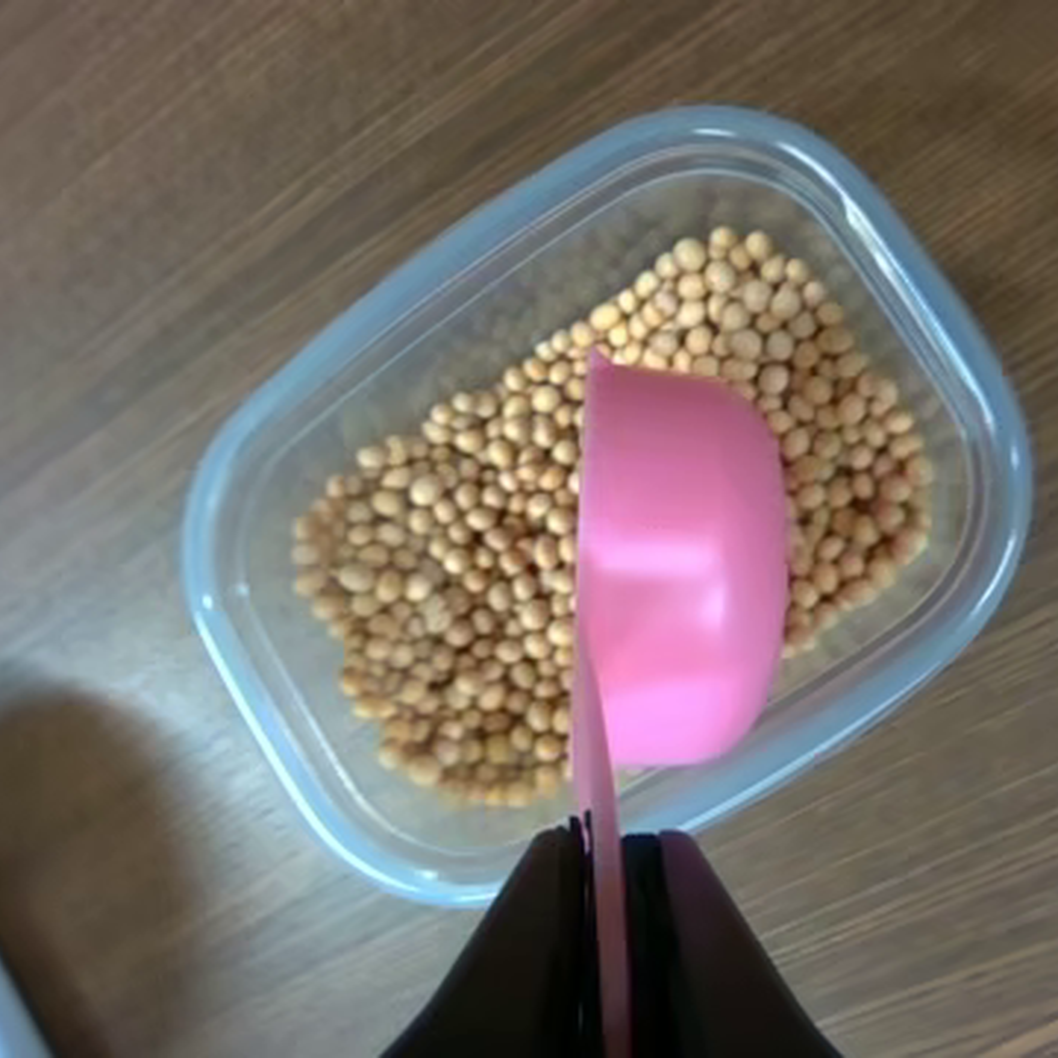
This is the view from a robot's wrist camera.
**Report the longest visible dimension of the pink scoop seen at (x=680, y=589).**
Approx. 6.1 centimetres

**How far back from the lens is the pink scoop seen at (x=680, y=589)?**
Approx. 13.9 centimetres

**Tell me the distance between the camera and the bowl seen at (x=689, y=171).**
Approx. 17.9 centimetres

